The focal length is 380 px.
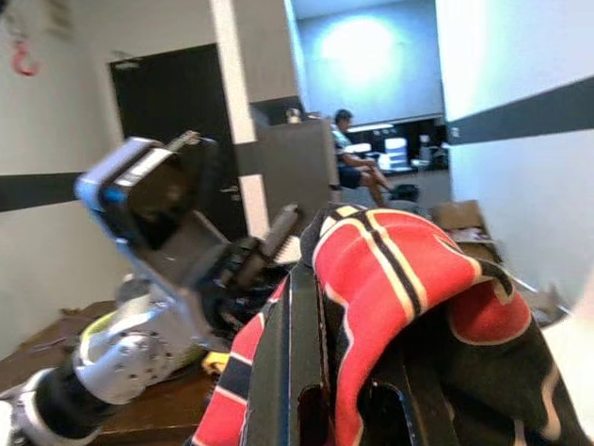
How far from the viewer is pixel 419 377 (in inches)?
2.69

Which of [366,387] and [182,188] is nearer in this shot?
[366,387]

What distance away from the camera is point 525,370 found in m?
0.08

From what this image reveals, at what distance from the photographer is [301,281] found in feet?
0.31

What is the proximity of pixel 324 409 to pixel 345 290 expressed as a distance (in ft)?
0.08

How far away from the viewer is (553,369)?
80 millimetres

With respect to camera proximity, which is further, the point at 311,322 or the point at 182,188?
the point at 182,188

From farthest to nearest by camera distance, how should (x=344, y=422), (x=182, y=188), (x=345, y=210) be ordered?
(x=182, y=188)
(x=345, y=210)
(x=344, y=422)

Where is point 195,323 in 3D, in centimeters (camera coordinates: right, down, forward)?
(-6.0, 6.0, 22.8)

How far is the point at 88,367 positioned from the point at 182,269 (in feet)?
0.35

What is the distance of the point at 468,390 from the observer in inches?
3.20

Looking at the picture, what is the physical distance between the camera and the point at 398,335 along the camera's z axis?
0.251 feet

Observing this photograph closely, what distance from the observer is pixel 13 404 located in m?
0.27

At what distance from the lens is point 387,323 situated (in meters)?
0.07

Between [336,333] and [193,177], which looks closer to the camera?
[336,333]

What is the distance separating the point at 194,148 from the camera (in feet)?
0.68

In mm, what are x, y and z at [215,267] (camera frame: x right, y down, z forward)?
(-47, 25, 219)

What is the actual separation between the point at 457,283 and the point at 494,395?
3.1cm

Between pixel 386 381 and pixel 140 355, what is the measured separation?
0.22 meters

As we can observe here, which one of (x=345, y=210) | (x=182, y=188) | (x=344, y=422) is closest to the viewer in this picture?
(x=344, y=422)

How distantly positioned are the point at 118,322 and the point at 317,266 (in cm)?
20.8

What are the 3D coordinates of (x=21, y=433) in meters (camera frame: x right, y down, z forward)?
(-0.188, 0.143, 0.264)
